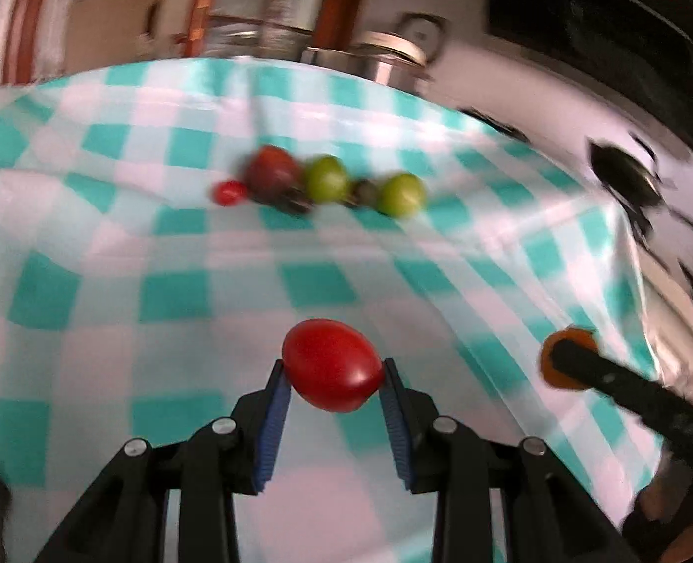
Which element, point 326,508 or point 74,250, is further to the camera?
point 74,250

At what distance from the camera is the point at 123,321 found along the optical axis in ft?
0.568

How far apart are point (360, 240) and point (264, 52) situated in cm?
145.0

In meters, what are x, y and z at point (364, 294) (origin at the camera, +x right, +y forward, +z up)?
(0.015, 0.260, -0.011)

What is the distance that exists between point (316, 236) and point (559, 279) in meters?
0.348

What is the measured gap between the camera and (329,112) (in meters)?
0.388

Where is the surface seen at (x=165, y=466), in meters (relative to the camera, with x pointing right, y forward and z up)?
(-0.049, 0.061, -0.050)

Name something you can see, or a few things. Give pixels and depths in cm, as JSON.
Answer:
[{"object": "smooth oval red tomato", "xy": [333, 364], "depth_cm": 10.7}]

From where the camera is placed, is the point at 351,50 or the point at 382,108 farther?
the point at 351,50

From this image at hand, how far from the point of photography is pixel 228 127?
341mm

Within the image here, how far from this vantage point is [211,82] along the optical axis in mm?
305

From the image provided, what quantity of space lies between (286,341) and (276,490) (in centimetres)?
8.0

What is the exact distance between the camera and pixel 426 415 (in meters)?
0.083

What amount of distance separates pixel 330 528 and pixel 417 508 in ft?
0.159

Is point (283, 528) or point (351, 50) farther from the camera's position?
point (351, 50)

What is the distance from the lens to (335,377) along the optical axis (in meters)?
0.105

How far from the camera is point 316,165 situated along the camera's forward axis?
1.135 ft

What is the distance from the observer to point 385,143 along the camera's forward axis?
0.440m
